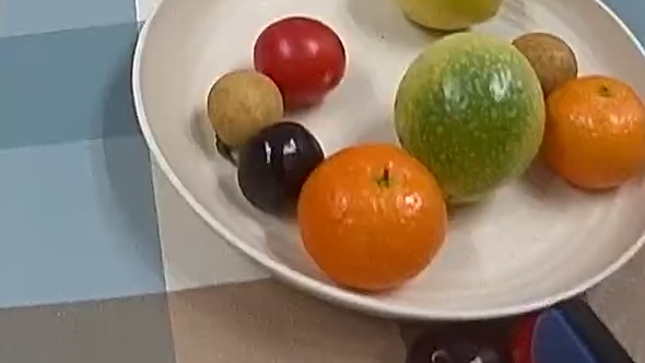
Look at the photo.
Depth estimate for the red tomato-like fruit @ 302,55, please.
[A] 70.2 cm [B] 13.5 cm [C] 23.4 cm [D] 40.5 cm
C

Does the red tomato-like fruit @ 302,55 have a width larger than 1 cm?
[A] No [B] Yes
B

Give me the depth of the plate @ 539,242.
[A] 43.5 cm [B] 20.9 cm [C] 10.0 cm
B

